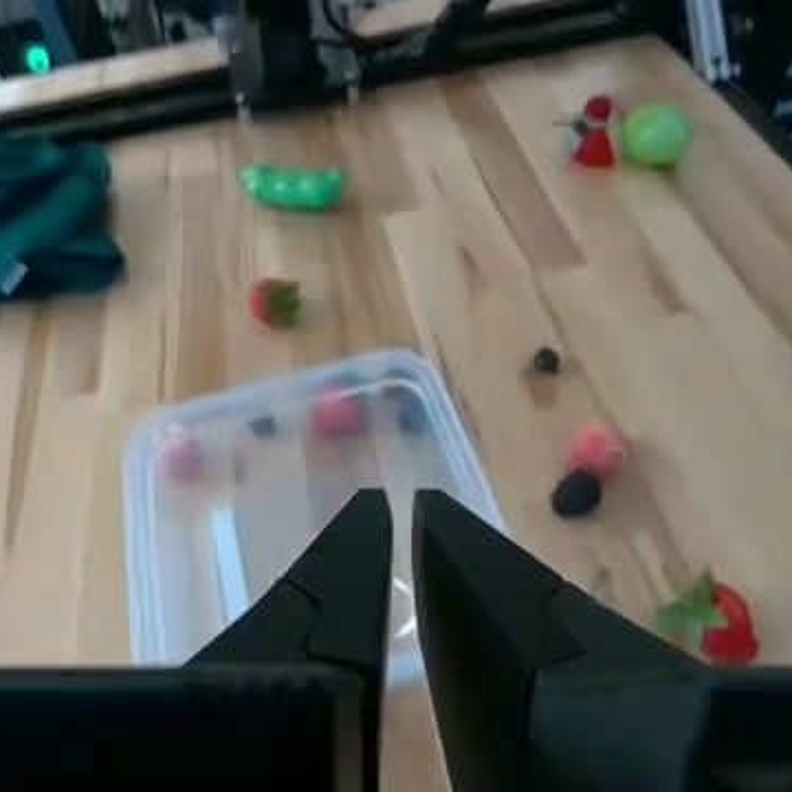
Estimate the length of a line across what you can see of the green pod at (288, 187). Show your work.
True span ≈ 8.6 cm
Edge pixels: (244, 186), (341, 190)
Span in the image = √((341 - 244)² + (190 - 186)²) = 97 px
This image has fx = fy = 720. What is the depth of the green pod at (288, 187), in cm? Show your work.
Distance = focal length · true span / span in the image = 720 · 8.6 / 97 = 63.8 cm
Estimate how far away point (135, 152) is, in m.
0.718
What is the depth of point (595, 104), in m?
0.621
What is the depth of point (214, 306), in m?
0.550
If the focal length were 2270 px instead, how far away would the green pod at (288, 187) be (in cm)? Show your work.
Distance = focal length · true span / span in the image = 2270 · 8.6 / 97 = 201.3 cm
